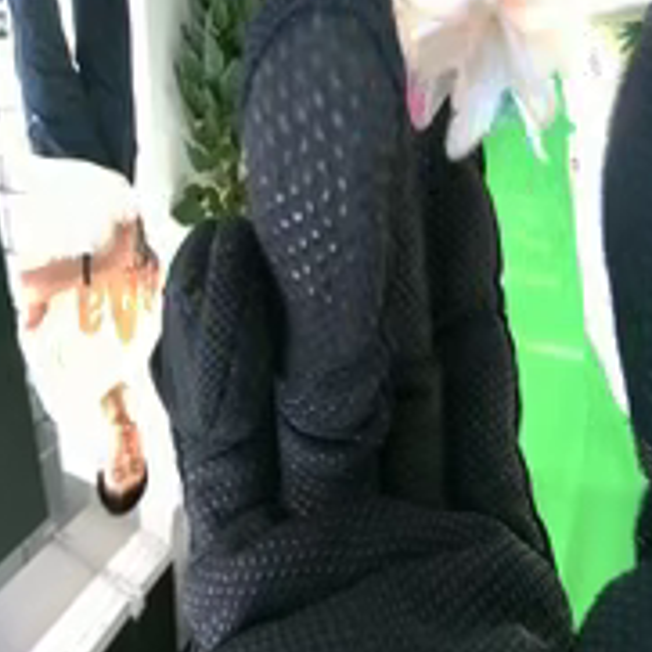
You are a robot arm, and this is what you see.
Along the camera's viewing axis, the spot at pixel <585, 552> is 107 cm out.
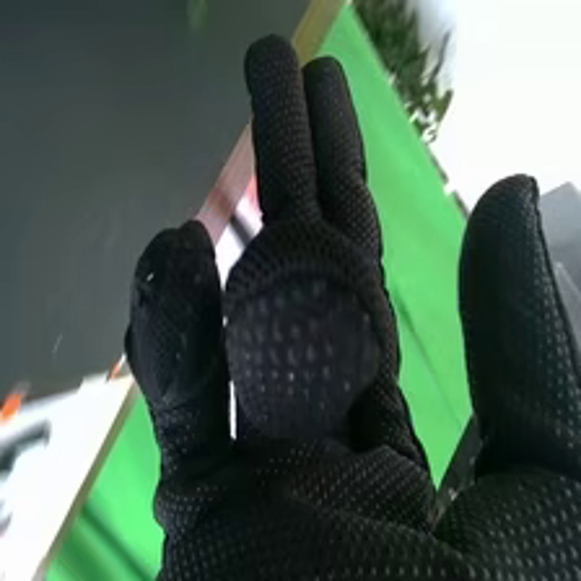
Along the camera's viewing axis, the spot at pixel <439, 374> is 113 cm out.
